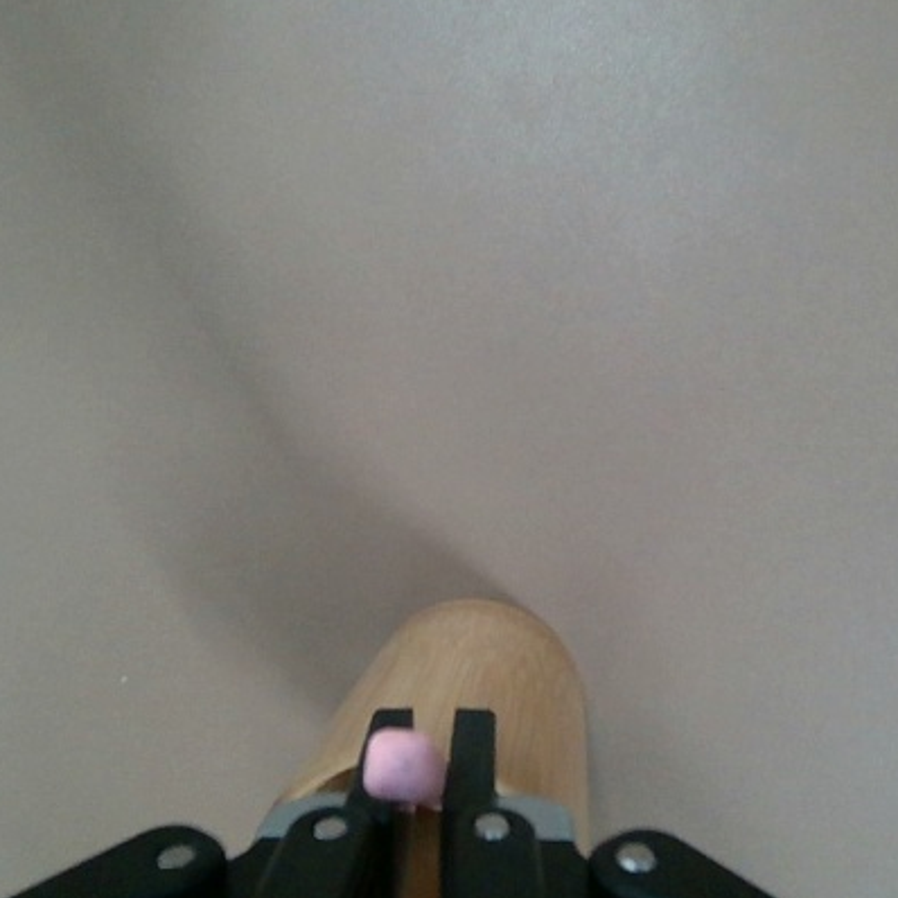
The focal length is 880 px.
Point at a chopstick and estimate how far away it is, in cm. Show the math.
Location: (405, 761)
Edges: (362, 769), (443, 769)
Size in pixels = 443 - 362 = 81 px
Actual size ≈ 1.3 cm
Depth = focal length × actual size / size in pixels = 880 × 1.3 / 81 = 14.1 cm
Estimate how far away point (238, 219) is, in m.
0.308
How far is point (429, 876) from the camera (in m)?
0.193
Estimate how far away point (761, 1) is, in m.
0.286
